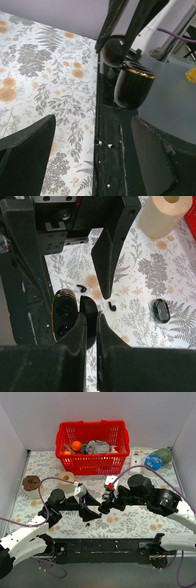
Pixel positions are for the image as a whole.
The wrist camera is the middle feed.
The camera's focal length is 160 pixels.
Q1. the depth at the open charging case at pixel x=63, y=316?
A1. Its depth is about 15.1 cm.

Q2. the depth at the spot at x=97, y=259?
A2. Its depth is about 22.0 cm.

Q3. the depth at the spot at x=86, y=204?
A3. Its depth is about 14.7 cm.

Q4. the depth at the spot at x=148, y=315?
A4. Its depth is about 44.6 cm.

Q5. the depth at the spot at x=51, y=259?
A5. Its depth is about 46.7 cm.

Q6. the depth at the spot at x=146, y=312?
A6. Its depth is about 44.8 cm.

